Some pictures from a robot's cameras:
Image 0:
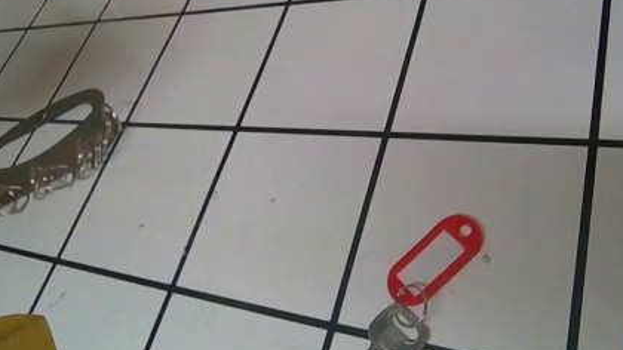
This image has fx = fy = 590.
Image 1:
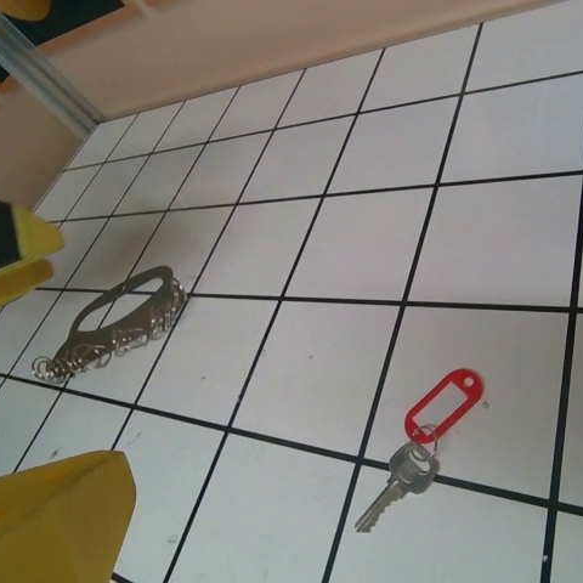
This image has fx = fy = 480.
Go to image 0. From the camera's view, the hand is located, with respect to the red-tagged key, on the left.
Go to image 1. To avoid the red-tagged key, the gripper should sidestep left.
